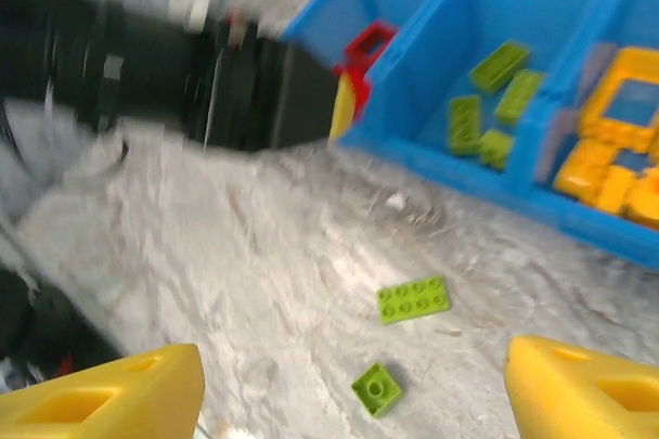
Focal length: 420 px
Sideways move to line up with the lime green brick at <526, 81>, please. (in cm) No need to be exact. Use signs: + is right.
19

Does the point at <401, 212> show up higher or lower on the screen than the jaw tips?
higher

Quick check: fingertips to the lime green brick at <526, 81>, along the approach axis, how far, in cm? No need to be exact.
39

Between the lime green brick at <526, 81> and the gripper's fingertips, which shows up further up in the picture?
the lime green brick at <526, 81>

